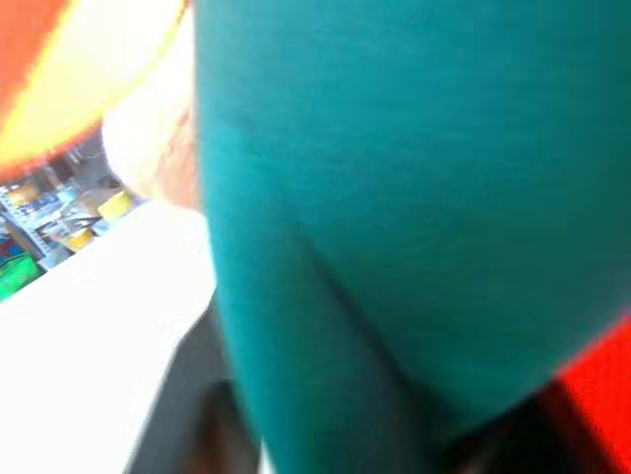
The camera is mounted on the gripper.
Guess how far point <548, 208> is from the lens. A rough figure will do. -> It's 5 cm away.
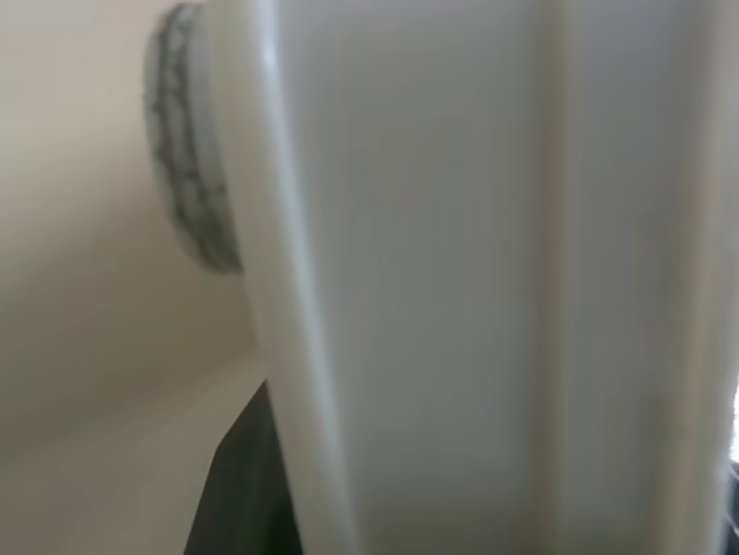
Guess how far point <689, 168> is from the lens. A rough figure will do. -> It's 5 cm away.
